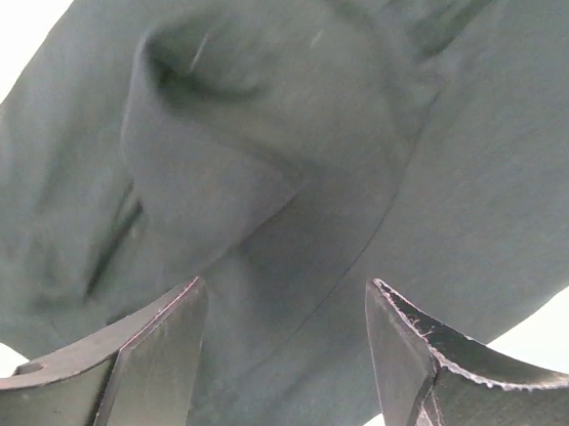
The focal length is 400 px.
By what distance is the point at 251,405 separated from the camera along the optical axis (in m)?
0.21

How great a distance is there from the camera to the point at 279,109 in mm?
175

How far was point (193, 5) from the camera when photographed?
0.560ft

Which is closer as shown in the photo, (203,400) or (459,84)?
(459,84)

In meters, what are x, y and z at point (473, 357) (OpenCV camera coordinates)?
(0.037, 0.028, 0.074)

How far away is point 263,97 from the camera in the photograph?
0.17 metres

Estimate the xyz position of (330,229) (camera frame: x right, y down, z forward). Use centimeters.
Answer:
(2.2, 0.8, 18.4)

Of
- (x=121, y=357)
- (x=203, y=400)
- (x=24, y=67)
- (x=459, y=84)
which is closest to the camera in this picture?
(x=121, y=357)

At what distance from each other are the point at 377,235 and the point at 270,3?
109mm

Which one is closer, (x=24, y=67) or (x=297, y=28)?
(x=297, y=28)

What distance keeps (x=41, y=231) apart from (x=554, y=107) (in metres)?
0.24

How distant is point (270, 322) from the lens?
200 millimetres

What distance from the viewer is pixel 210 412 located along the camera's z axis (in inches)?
8.66

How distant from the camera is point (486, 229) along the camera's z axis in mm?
173

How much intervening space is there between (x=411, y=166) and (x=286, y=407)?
5.56 inches

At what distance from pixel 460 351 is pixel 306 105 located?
0.12 meters

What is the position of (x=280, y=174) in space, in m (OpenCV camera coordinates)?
(-0.002, -0.017, 0.182)

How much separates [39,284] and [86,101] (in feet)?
0.33

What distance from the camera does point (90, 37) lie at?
0.18 metres

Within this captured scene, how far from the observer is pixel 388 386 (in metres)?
0.11

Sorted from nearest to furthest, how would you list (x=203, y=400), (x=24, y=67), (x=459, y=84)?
1. (x=459, y=84)
2. (x=24, y=67)
3. (x=203, y=400)

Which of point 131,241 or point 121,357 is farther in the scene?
point 131,241

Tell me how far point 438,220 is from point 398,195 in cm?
2.2
